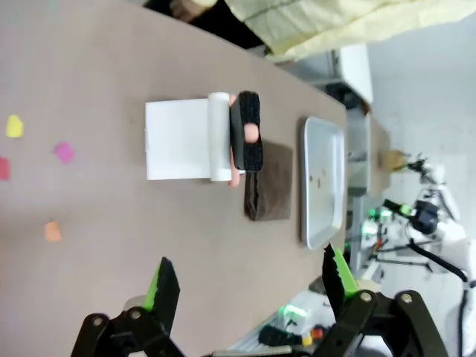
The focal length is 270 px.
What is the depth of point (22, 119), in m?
0.20
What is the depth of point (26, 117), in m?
0.21
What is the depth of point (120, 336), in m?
0.09
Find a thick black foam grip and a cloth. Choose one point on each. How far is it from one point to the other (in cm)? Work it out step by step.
Thick black foam grip: pixel (245, 108), depth ≈ 25.6 cm
Cloth: pixel (268, 185), depth ≈ 54.8 cm
Offset in the image plane ≈ 8.5 cm
Depth offset = 54.8 − 25.6 = 29.2 cm
Total distance = √(offset in the image plane² + depth offset²) = √(8.5² + 29.2²) = 30.4 cm
